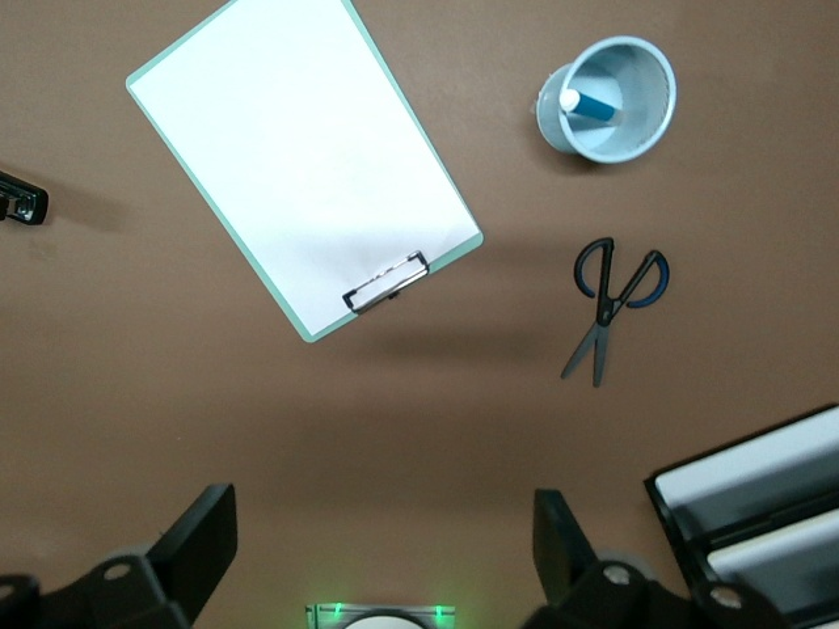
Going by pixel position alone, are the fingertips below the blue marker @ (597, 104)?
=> Yes.
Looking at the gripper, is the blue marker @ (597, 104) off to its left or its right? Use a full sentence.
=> In this image, the blue marker @ (597, 104) sits on the gripper's right.
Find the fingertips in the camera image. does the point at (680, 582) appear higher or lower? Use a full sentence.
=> In the camera image, the point at (680, 582) appears lower than the fingertips.
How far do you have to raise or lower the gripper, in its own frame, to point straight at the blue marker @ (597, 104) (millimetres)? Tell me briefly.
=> Move the gripper 204 millimetres up.
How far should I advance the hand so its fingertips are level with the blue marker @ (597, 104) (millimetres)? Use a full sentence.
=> The approach-axis offset between the TCP and the blue marker @ (597, 104) is 275 millimetres.
